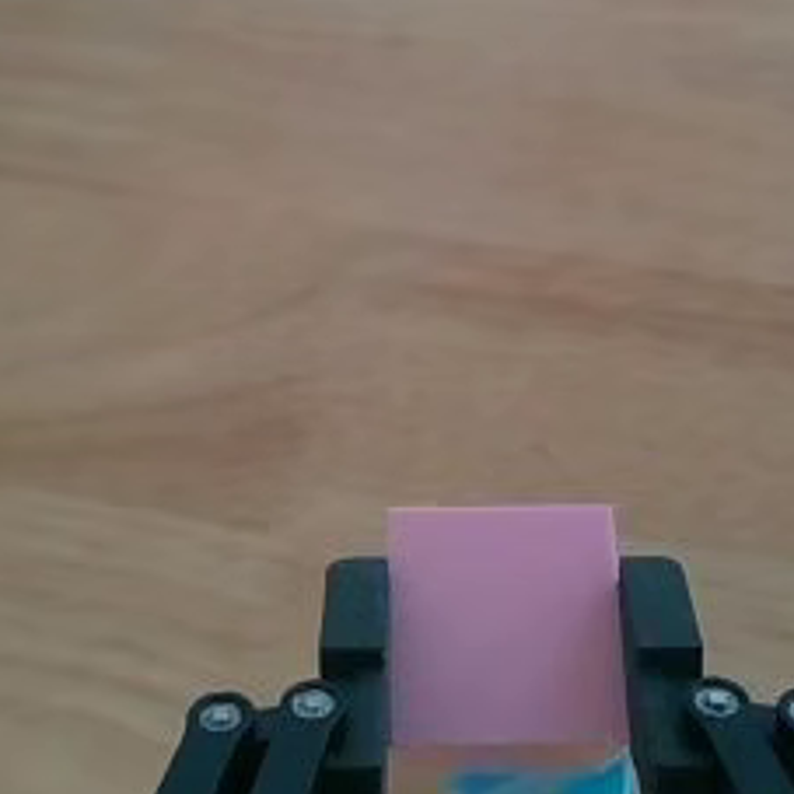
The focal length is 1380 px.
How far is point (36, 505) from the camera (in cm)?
29.5
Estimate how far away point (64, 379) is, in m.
0.310
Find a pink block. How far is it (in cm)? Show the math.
Position in the image: (501, 592)
Edges: (504, 510), (509, 747)
Apparent size = √((509 - 504)² + (747 - 510)²) = 237 px
True size ≈ 3.1 cm
Distance = focal length × true size / apparent size = 1380 × 3.1 / 237 = 18.1 cm
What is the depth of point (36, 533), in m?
0.291
